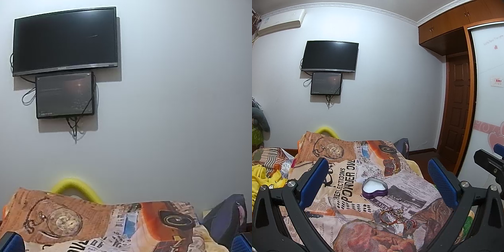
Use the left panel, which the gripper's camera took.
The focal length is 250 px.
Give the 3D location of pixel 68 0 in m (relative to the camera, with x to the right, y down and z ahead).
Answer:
(-0.411, -0.932, 1.615)

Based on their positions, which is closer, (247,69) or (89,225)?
(89,225)

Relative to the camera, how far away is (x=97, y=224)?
2.720ft

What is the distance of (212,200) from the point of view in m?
1.689

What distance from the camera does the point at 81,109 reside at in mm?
1565

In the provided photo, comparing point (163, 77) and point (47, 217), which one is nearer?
point (47, 217)

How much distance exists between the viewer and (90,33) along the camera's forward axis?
1552 mm

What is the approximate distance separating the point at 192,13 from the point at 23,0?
124.6 centimetres

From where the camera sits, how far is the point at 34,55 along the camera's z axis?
5.056 ft

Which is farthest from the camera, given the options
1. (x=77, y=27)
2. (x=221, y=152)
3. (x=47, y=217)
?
(x=221, y=152)

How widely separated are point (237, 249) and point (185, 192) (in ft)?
5.478

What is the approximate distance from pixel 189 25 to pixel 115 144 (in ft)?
3.322

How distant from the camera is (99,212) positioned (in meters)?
0.992

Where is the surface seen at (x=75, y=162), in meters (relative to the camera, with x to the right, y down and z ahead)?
(-0.341, 0.246, 1.646)

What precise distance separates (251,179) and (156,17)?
138.5cm

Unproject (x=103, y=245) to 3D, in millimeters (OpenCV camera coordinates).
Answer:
(-64, 330, 627)

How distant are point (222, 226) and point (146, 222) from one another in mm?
842

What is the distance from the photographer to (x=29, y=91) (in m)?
1.622

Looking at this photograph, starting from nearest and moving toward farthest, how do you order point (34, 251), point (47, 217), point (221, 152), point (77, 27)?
point (34, 251) < point (47, 217) < point (77, 27) < point (221, 152)

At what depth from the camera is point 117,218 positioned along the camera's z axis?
0.963 metres

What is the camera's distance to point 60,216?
0.824 meters

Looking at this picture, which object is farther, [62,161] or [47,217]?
[62,161]

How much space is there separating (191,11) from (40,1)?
3.594ft
